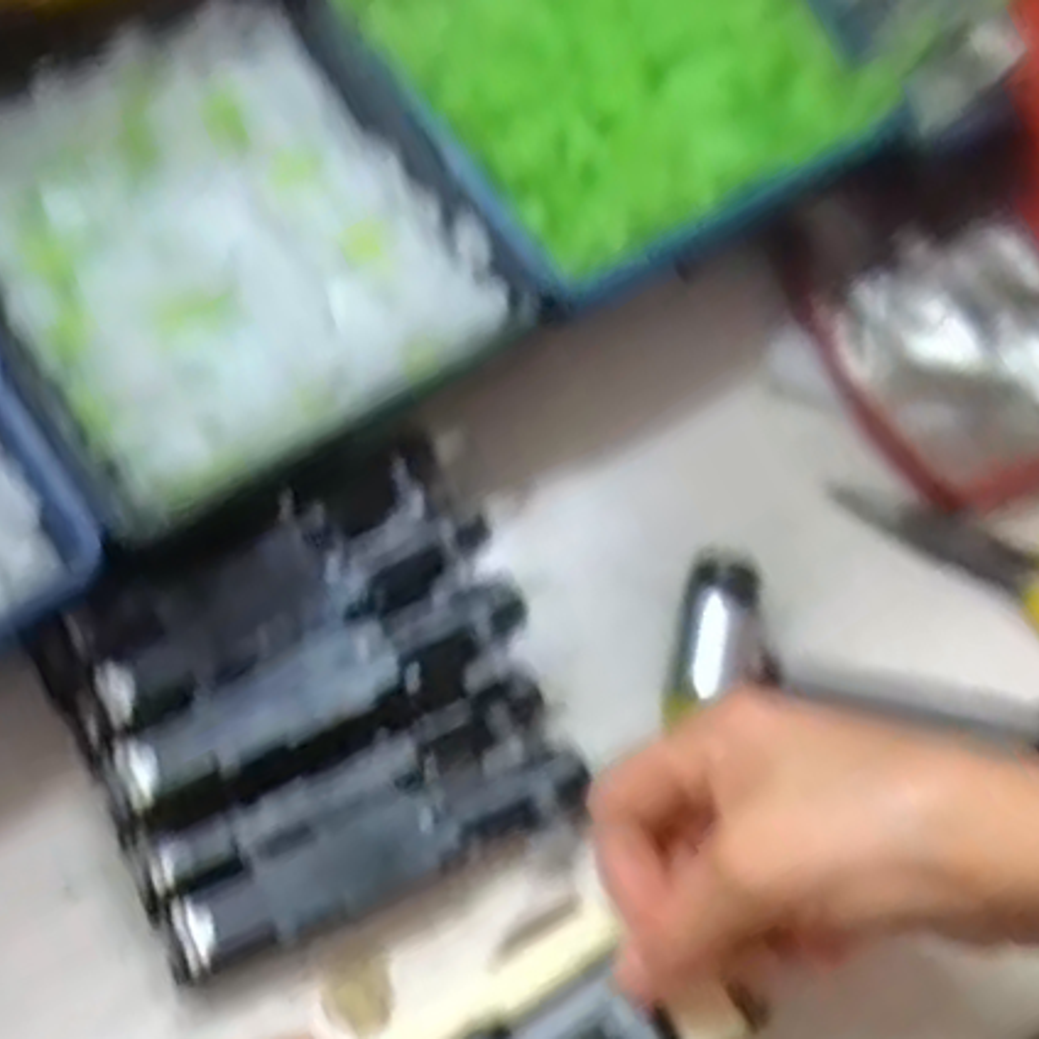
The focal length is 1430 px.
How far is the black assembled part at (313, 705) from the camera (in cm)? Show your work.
Edges: (112, 804), (523, 600)
Actual size ~ 12.3 cm
Size in pixels = sqrt((523 - 112)**2 + (804 - 600)**2) = 459 px
Distance from the camera = focal length * actual size / size in pixels = 1430 * 12.3 / 459 = 38.3 cm
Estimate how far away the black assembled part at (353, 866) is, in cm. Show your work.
Edges: (169, 955), (583, 763)
Actual size ~ 12.1 cm
Size in pixels = sqrt((583 - 169)**2 + (955 - 763)**2) = 456 px
Distance from the camera = focal length * actual size / size in pixels = 1430 * 12.1 / 456 = 37.9 cm
